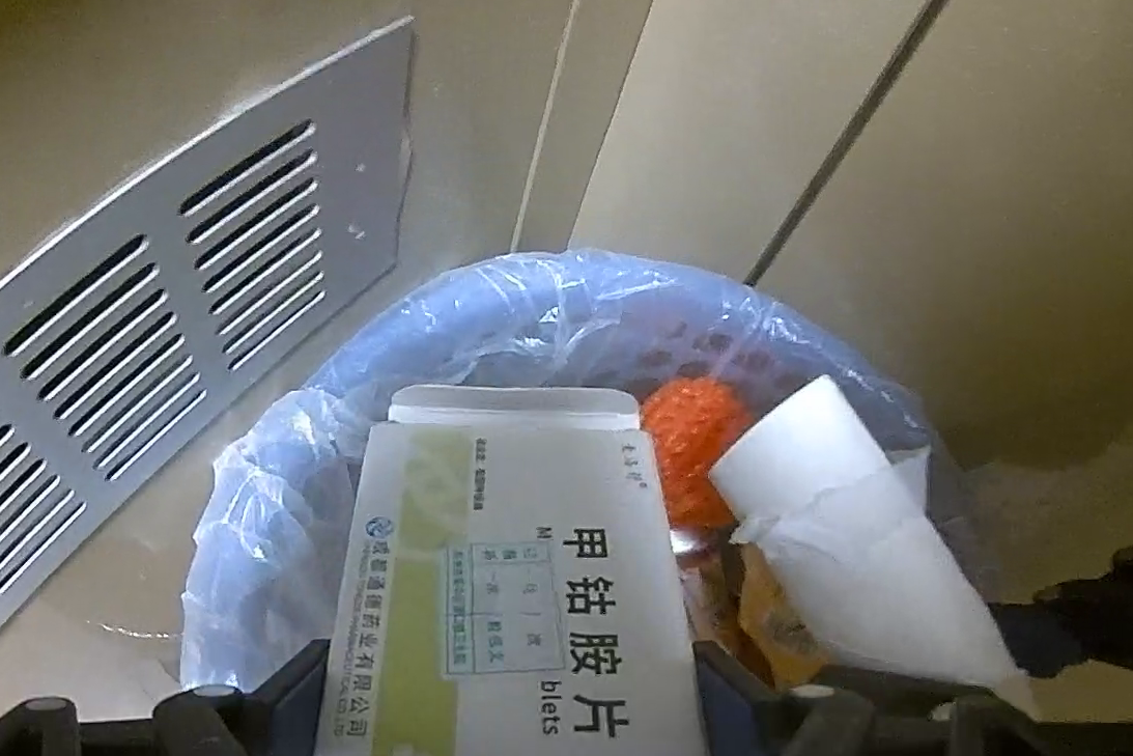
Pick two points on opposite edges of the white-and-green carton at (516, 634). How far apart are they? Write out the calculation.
Physical size ≈ 6.6 cm
Edge pixels: (334, 633), (688, 635)
Size in pixels = √((688 − 334)² + (635 − 633)²) = 354 px
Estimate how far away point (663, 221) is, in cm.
26.5
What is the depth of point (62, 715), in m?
0.084
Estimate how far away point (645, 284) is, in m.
0.238
